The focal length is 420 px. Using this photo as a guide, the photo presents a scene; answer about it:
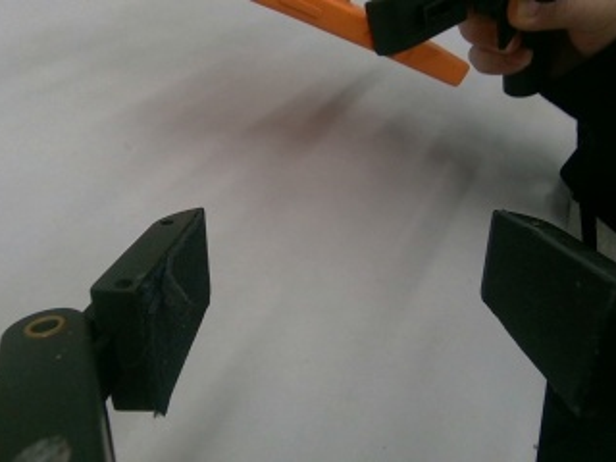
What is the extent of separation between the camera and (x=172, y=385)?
81 millimetres

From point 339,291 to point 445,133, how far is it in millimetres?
178

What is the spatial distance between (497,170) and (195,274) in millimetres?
287

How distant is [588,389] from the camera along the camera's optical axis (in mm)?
73

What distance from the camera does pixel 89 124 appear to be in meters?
0.21

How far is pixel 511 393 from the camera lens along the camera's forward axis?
21.2cm

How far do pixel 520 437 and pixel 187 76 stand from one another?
270mm

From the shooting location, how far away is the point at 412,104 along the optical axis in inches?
12.96

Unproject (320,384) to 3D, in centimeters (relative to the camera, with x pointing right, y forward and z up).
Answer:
(0.5, 18.0, -6.6)

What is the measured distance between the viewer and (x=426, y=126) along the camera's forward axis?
318 mm

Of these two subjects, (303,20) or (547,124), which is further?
(547,124)

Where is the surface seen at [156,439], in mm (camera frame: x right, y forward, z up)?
(-54, 148, -74)

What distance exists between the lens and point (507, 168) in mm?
324

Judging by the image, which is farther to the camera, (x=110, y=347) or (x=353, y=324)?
(x=353, y=324)

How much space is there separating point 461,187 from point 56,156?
245mm

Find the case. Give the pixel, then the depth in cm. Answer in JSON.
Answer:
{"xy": [430, 60], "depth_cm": 19.2}

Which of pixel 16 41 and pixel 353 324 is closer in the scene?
pixel 353 324

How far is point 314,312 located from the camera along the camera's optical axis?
0.20 metres
